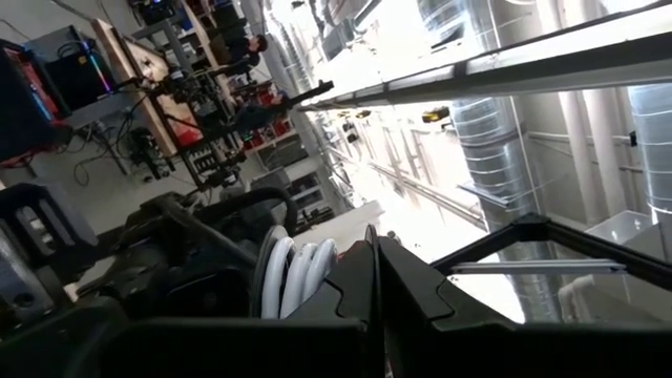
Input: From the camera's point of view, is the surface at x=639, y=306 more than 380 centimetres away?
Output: no
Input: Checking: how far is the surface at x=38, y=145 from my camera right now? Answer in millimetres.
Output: Its depth is about 1649 millimetres.
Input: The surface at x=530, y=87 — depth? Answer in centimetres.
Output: Approximately 135.9 centimetres.
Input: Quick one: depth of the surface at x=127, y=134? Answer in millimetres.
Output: Around 2980 millimetres.
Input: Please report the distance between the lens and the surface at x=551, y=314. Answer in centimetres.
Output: Looks like 292.6 centimetres.
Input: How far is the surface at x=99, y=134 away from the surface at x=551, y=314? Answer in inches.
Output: About 162.2 inches apart.
